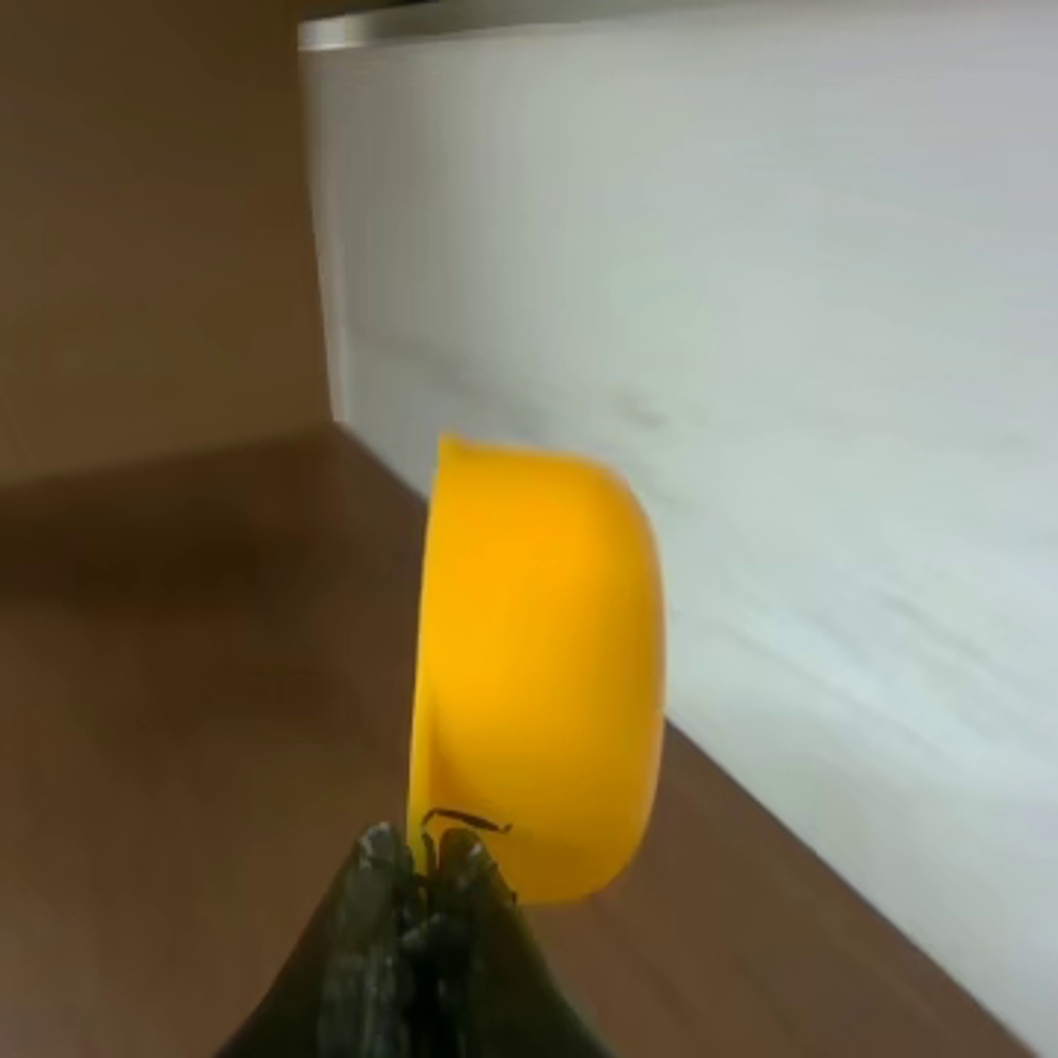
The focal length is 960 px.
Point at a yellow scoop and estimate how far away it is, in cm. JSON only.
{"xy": [540, 596], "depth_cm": 10.3}
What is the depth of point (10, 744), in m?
0.545
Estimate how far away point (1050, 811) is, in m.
0.340
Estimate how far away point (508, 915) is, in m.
0.073
